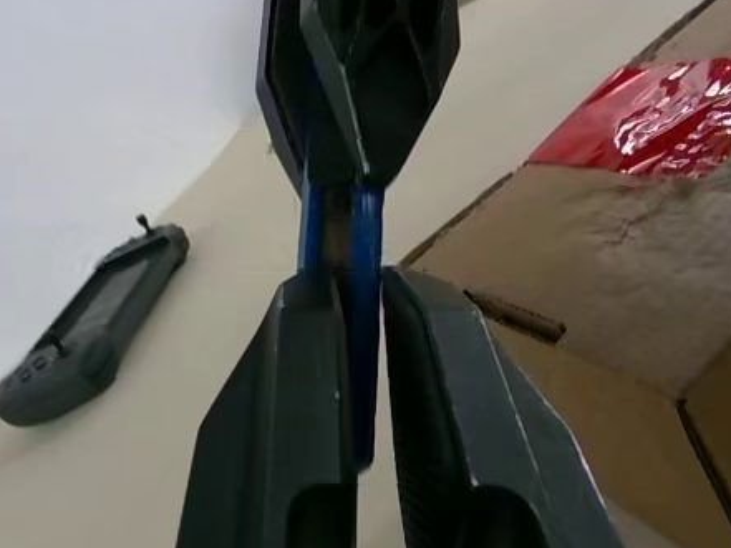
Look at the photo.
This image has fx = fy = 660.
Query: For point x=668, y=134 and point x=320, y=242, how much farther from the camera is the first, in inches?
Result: Around 2.7 in deeper.
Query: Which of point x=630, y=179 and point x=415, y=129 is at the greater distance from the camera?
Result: Point x=630, y=179 is more distant.
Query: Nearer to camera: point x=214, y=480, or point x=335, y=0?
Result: Point x=214, y=480 is nearer.
